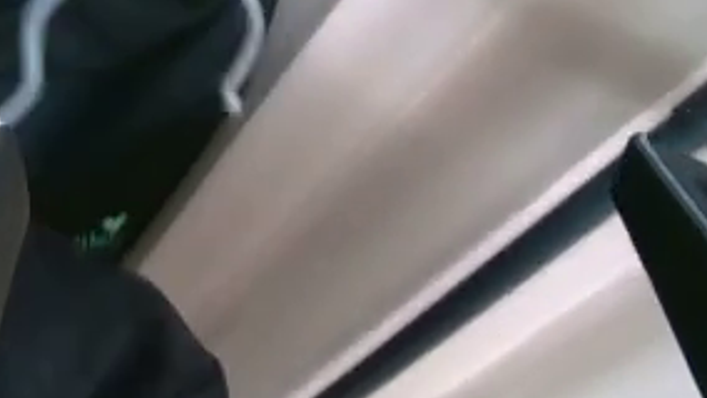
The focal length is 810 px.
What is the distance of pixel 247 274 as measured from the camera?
2.341 ft

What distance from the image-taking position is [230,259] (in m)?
0.71

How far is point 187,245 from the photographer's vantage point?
28.55 inches

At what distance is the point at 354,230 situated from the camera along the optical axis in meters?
0.66

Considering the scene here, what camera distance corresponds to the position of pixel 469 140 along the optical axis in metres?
0.59

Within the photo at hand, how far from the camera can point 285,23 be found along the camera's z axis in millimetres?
589
